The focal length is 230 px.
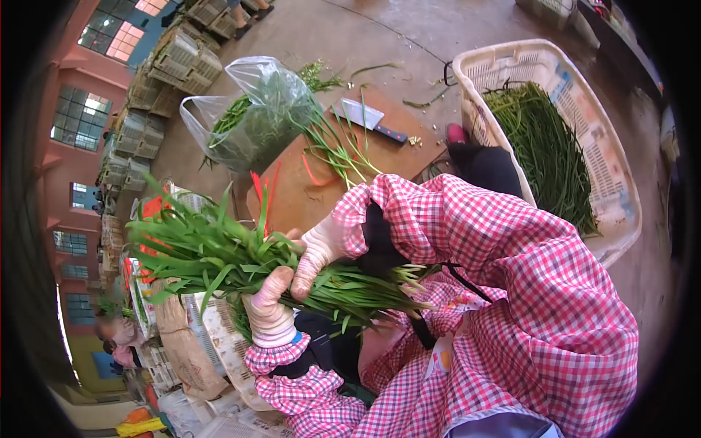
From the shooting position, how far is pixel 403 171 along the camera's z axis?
1.862 feet

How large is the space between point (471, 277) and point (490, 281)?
2.5 cm

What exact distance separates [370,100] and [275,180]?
1.387ft

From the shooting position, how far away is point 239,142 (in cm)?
85.6

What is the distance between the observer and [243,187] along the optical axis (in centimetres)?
135.3

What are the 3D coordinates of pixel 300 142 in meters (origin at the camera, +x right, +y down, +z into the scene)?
(-0.147, -0.246, 0.739)

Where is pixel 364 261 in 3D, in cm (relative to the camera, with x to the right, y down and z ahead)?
(3.1, 6.9, 32.2)

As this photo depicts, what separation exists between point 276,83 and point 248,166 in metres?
0.40

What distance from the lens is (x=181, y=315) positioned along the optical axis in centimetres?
88.5

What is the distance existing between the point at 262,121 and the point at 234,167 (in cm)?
29.1

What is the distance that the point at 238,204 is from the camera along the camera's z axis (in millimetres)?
1307

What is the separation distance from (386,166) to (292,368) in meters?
0.51

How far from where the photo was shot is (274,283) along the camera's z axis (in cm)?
22.9

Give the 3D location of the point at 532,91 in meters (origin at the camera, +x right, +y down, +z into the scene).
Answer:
(0.690, -0.447, 0.502)

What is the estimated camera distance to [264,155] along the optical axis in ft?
3.04

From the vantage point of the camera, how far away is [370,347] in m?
0.42

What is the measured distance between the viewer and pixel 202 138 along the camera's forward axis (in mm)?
898

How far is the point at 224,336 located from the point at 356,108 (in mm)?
1078
